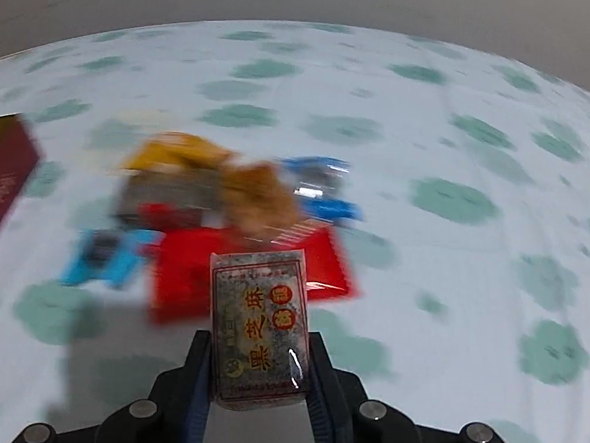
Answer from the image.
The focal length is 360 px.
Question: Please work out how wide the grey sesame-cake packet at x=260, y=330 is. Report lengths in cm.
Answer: Approximately 3.0 centimetres.

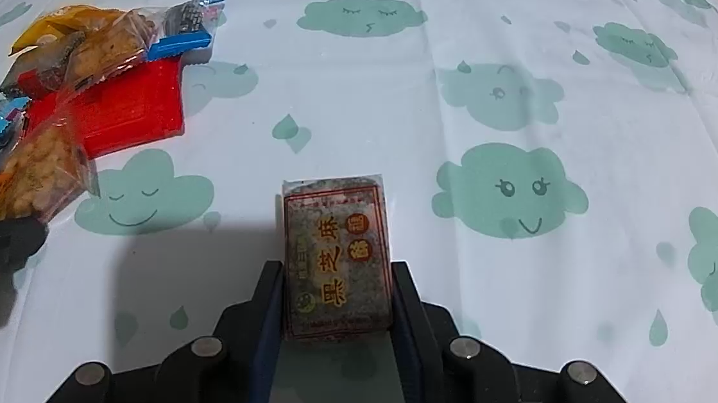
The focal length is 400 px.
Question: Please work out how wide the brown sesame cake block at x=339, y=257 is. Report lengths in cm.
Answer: Approximately 3.0 centimetres.

